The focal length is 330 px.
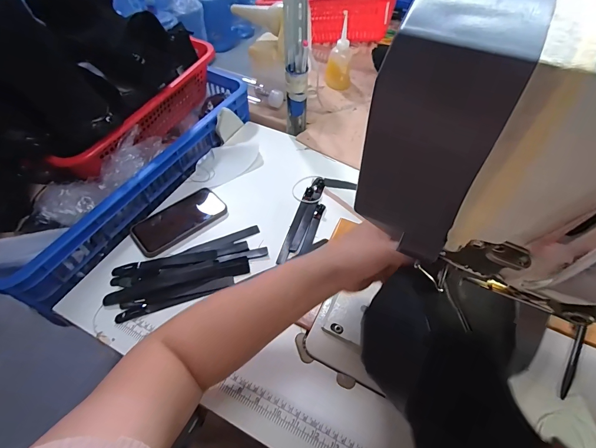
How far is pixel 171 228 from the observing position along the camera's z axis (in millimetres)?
573

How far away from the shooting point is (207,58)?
2.316 feet

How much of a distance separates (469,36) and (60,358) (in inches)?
57.58

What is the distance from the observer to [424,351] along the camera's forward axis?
0.267m

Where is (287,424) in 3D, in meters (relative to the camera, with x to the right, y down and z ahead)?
(-0.013, 0.241, 0.396)

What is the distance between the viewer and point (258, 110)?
79.2 centimetres

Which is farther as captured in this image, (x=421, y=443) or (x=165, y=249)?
(x=165, y=249)

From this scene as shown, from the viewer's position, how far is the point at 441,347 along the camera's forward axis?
0.267m

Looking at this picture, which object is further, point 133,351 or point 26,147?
point 26,147

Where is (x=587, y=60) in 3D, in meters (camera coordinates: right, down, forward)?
(0.086, -0.049, 0.098)

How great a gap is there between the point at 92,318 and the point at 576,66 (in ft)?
1.822

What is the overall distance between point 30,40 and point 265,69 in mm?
437

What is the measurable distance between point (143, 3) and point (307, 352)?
6.973 ft

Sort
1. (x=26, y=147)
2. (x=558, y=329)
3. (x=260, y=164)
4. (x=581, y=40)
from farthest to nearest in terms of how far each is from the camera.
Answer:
(x=260, y=164) > (x=26, y=147) > (x=558, y=329) > (x=581, y=40)

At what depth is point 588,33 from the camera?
0.100 meters

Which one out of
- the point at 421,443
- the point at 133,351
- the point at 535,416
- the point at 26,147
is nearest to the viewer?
the point at 421,443

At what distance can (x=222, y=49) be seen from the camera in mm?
2425

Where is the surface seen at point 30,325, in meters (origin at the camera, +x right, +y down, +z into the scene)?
(-0.938, 0.355, 1.156)

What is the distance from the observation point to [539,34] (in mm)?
103

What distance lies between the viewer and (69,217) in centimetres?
52.8

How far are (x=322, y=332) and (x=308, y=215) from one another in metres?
0.217

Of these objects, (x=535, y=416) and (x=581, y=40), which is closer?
(x=581, y=40)
